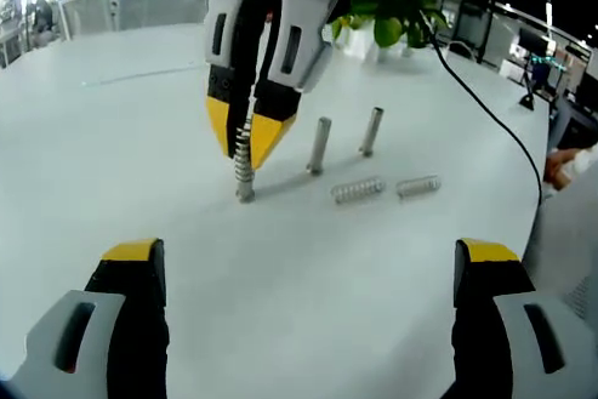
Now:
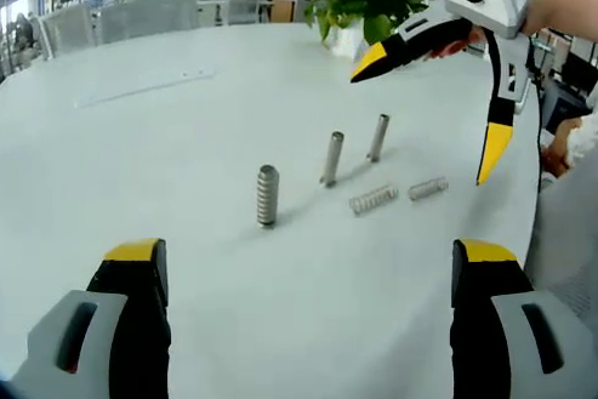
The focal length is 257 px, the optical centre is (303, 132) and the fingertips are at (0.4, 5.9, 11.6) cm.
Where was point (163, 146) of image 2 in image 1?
[162, 125]
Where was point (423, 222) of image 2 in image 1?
[412, 218]
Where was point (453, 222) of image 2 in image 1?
[444, 221]
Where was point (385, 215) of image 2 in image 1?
[368, 206]
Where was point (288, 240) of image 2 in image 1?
[273, 226]
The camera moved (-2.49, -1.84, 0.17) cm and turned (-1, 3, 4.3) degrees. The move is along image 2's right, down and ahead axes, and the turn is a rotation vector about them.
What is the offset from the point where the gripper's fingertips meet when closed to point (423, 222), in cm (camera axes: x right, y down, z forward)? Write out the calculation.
In image 1: (412, 218)
Lens distortion: too large to triangulate
Depth by eye ≈ 22.0 cm
Right of the camera ≈ 11.7 cm
Down from the camera ≈ 8.8 cm
From the fingertips = (right, down, depth) - fingertips = (11.7, 8.8, 22.0) - (0.4, 5.9, 11.6) = (11.3, 2.9, 10.4) cm
Between the fingers? no
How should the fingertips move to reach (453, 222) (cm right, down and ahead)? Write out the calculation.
In image 1: (444, 221)
Lens distortion: too large to triangulate
Depth by eye ≈ 21.9 cm
Right of the camera ≈ 15.2 cm
Down from the camera ≈ 9.2 cm
From the fingertips = (right, down, depth) - fingertips = (15.2, 9.2, 21.9) - (0.4, 5.9, 11.6) = (14.8, 3.3, 10.3) cm
Between the fingers? no
